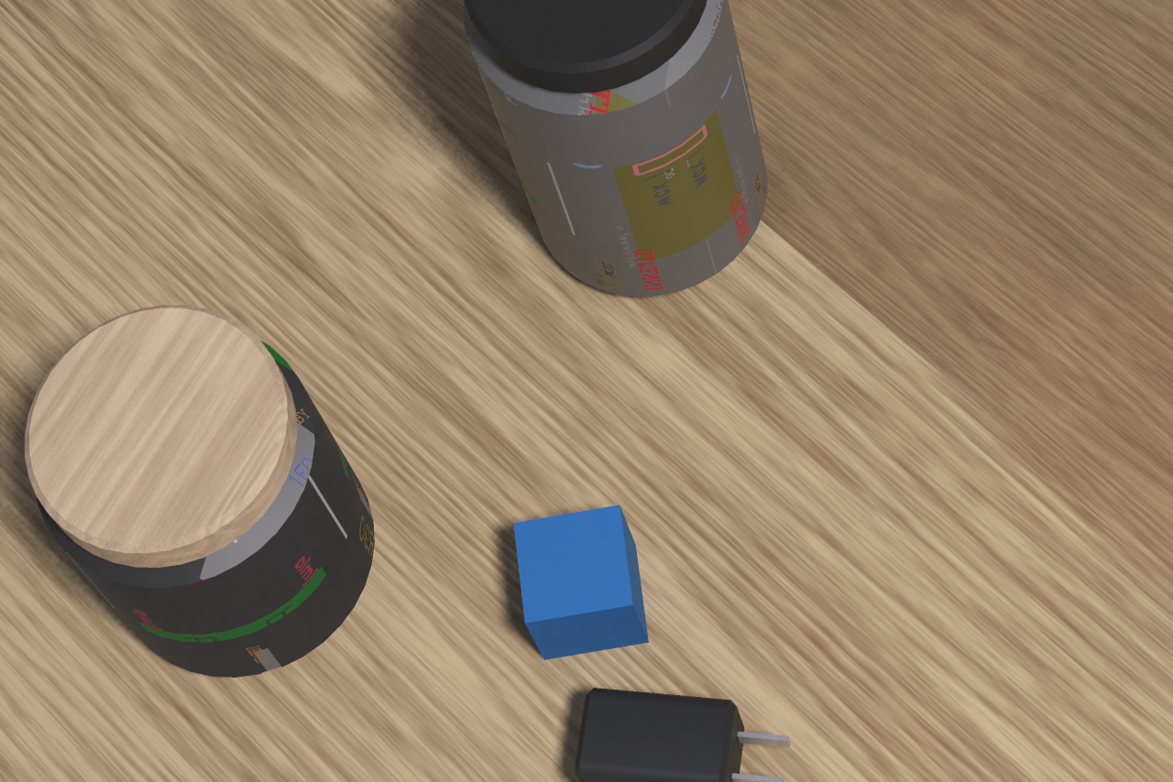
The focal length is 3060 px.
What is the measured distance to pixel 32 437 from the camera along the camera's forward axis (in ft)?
2.856

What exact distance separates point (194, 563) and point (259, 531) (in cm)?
2.0

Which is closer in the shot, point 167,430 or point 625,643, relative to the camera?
point 167,430

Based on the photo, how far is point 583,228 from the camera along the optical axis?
931 millimetres

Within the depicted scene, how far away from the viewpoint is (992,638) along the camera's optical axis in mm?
907

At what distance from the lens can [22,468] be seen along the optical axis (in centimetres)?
98.4

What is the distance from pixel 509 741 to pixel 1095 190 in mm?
253

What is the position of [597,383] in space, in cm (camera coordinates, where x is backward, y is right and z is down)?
(-96.4, 0.4, -0.2)

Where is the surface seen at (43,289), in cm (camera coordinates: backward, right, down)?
(-101.1, -18.0, -3.3)

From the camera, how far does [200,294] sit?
1.000m

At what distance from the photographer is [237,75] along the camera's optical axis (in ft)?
3.392

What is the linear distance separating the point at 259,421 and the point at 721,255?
174 mm

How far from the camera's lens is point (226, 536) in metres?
0.856

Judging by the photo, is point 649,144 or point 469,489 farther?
point 469,489

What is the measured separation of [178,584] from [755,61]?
274mm

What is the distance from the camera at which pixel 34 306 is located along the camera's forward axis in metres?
1.009
